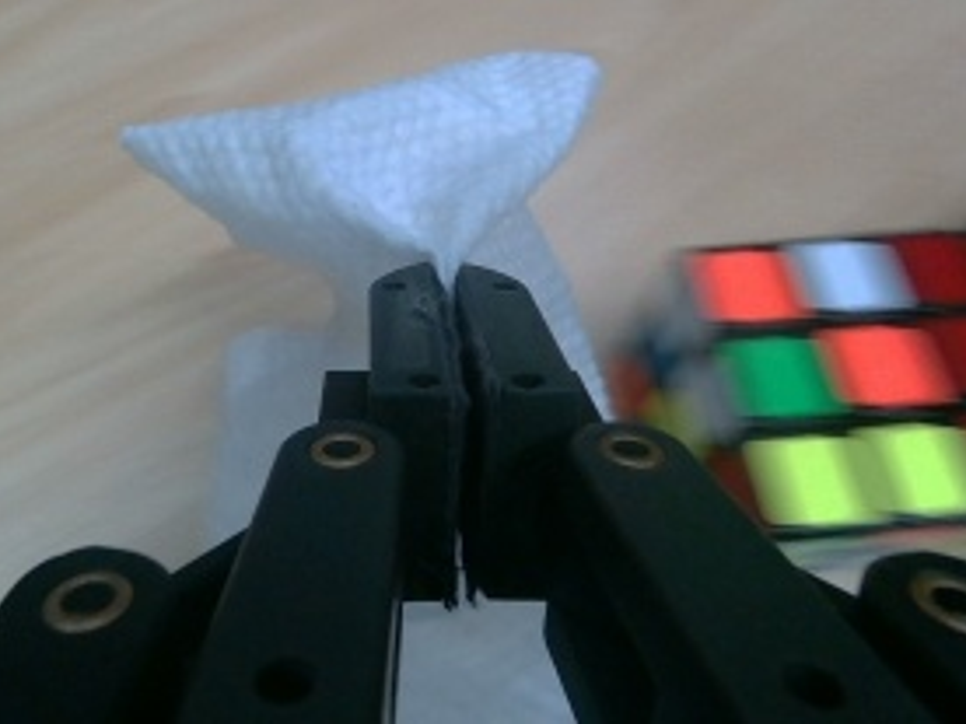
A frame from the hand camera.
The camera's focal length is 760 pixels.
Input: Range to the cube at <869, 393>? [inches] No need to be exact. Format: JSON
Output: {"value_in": 5}
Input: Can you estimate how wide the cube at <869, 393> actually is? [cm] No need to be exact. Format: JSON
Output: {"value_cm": 2}
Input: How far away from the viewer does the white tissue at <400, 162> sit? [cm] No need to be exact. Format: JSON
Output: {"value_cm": 11}
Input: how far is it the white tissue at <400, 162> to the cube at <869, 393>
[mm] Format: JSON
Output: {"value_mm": 94}
